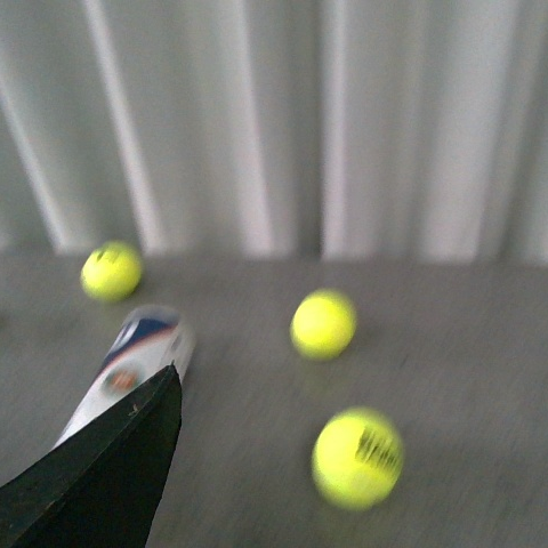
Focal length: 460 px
Is the tennis ball located at (359, 448) positioned less than 20 cm from the arm's fingertips? True or false?
False.
